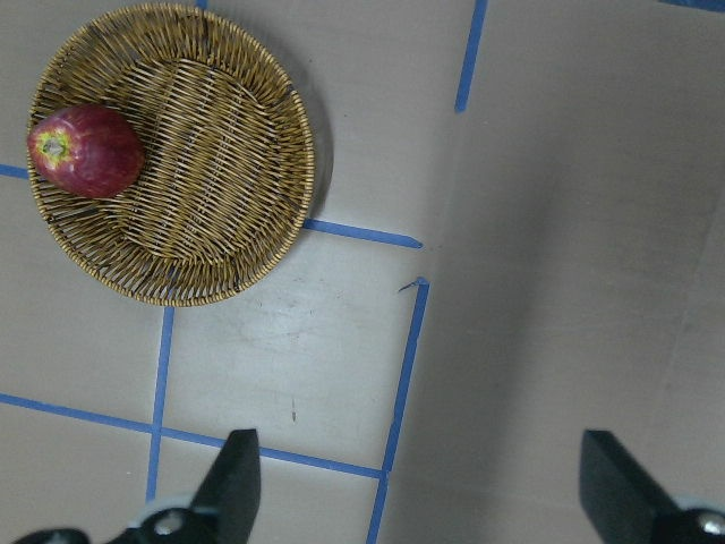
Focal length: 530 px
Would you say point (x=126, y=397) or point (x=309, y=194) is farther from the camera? point (x=126, y=397)
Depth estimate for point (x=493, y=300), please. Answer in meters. 0.489 m
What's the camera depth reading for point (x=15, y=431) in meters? 0.547 m
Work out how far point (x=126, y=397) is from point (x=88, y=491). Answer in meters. 0.119 m
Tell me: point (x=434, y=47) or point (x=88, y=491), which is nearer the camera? point (x=434, y=47)
